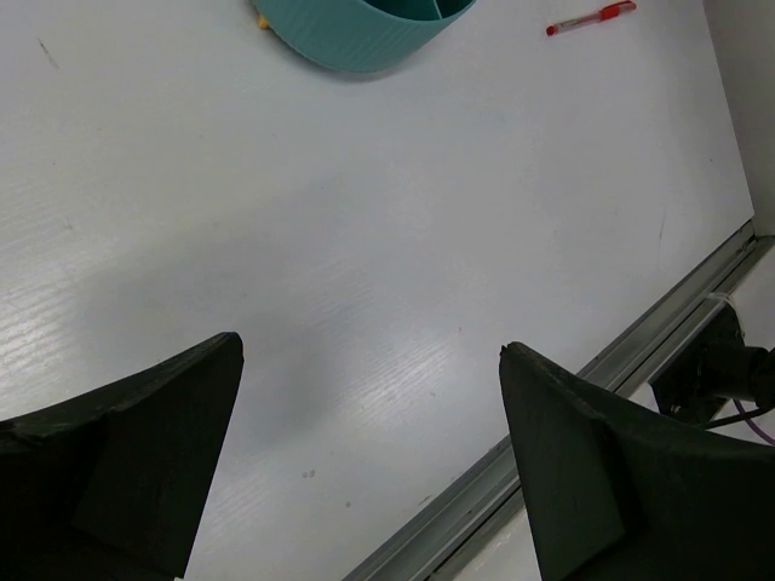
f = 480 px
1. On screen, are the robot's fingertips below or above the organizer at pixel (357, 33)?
Below.
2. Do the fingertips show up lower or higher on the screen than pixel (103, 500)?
Higher.
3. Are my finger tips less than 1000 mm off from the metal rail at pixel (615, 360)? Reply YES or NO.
YES.
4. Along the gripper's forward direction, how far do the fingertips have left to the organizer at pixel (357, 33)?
21.2 cm.
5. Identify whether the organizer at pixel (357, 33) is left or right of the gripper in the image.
Left.
